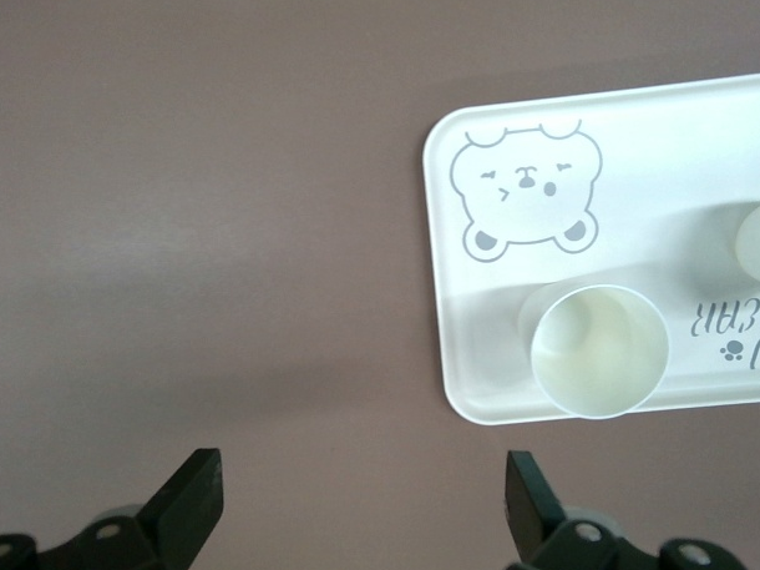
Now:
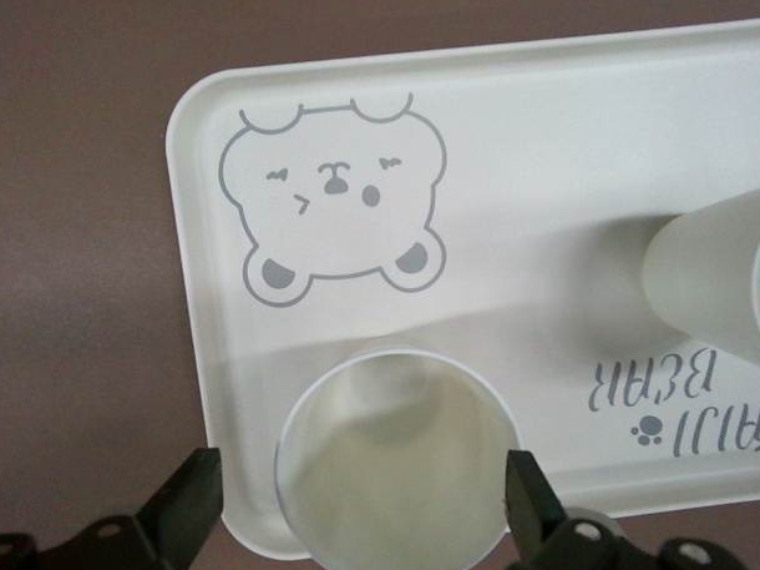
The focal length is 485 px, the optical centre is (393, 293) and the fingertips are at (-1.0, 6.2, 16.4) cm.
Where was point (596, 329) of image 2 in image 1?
[699, 280]
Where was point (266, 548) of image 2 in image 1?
[473, 416]
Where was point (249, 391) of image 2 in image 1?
[465, 316]
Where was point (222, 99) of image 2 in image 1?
[455, 125]
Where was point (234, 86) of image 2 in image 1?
[464, 117]
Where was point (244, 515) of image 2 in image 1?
[460, 396]
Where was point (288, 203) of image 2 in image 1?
[494, 194]
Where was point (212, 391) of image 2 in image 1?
[443, 316]
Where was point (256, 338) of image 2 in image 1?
[470, 282]
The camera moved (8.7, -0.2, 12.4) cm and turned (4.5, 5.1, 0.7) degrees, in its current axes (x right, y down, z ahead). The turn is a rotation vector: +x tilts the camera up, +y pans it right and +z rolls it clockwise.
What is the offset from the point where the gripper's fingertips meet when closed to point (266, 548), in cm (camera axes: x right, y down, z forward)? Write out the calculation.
Match in image 1: (473, 416)
Lens distortion: small
With the camera's turn undone = (473, 416) rotated by (-4.5, -5.1, -0.7) degrees = (432, 455)
Shift in x = 432 − 266 = 166 px
Pixels from centre = 432 − 393 = 39 px
Depth = (focal length × move right − pixels from centre × move ahead) ÷ shift = (485 × 8.7 − 39 × 12.4) ÷ 166 = (4219.5 − 483.6) ÷ 166 = 3735.9 ÷ 166 = 22.5 cm
Right of the camera = (x − centre x) × depth ÷ focal length = (266 − 393) × 22.5 ÷ 485 = -5.9 cm
Down from the camera = (y − centre y) × depth ÷ focal length = (548 − 293) × 22.5 ÷ 485 = 11.8 cm
From the fingertips = (right, down, depth) − fingertips = (-5.9, 11.8, 22.5) − (-1.0, 6.2, 16.4) = (-4.9, 5.6, 6.1) cm
Would the fingertips close on that exact spot? no
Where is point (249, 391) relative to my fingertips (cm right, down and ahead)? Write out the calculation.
Match in image 1: (465, 316)
Lens distortion: small
With the camera's turn undone = (465, 316) rotated by (-4.5, -5.1, -0.7) degrees = (422, 353)
Shift in x = 422 − 249 = 173 px
Pixels from centre = 422 − 393 = 29 px
Depth = (focal length × move right − pixels from centre × move ahead) ÷ shift = (485 × 8.7 − 29 × 12.4) ÷ 173 = (4219.5 − 359.6) ÷ 173 = 3859.9 ÷ 173 = 22.3 cm
Right of the camera = (x − centre x) × depth ÷ focal length = (249 − 393) × 22.3 ÷ 485 = -6.6 cm
Down from the camera = (y − centre y) × depth ÷ focal length = (391 − 293) × 22.3 ÷ 485 = 4.5 cm
From the fingertips = (right, down, depth) − fingertips = (-6.6, 4.5, 22.3) − (-1.0, 6.2, 16.4) = (-5.6, -1.7, 5.9) cm
Would the fingertips close on that exact spot? no
